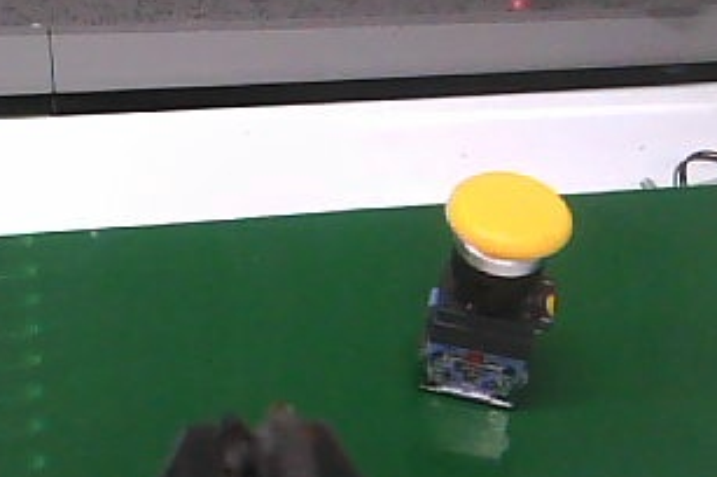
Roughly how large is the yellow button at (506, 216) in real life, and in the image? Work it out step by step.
Actual size ≈ 3.8 cm
Edge pixels: (447, 216), (571, 216)
Size in pixels = 571 − 447 = 124 px
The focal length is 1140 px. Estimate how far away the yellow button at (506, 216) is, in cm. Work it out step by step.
Depth = focal length × actual size / size in pixels = 1140 × 3.8 / 124 = 34.9 cm
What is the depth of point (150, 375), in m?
0.391
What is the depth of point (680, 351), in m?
0.410
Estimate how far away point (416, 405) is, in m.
0.386
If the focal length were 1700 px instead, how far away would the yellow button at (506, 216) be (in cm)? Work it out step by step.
Depth = focal length × actual size / size in pixels = 1700 × 3.8 / 124 = 52.1 cm
